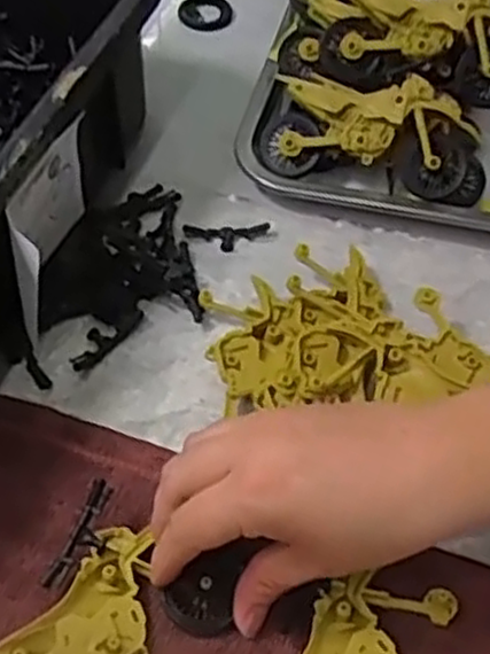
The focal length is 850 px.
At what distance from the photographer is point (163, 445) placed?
41.3 cm

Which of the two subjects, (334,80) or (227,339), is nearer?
(227,339)

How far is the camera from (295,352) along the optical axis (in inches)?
16.47

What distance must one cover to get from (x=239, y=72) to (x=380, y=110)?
14.8cm

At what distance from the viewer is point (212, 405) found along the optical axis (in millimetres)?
430

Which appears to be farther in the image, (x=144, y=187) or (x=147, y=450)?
(x=144, y=187)

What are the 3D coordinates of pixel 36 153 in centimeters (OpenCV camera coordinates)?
(-9.7, -8.1, 41.0)

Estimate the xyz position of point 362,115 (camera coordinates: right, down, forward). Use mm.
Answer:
(68, -122, 499)

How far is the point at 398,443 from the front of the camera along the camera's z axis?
0.31 metres

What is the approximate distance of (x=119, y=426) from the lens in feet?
1.39

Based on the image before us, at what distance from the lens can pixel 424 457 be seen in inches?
12.13

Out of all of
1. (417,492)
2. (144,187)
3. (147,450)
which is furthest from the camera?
(144,187)

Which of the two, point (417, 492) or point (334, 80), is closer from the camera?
point (417, 492)

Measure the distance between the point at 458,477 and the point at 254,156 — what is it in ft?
0.90

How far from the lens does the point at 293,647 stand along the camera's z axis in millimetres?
338

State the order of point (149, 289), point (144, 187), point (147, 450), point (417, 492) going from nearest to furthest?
point (417, 492) → point (147, 450) → point (149, 289) → point (144, 187)

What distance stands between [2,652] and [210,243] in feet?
0.83

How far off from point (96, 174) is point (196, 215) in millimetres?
63

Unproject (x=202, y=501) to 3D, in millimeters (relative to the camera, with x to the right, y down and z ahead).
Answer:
(-16, 65, 317)

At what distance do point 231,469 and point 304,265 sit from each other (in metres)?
0.19

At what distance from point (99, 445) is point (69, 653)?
4.03 inches

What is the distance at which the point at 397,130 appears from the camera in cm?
49.9

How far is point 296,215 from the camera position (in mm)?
513
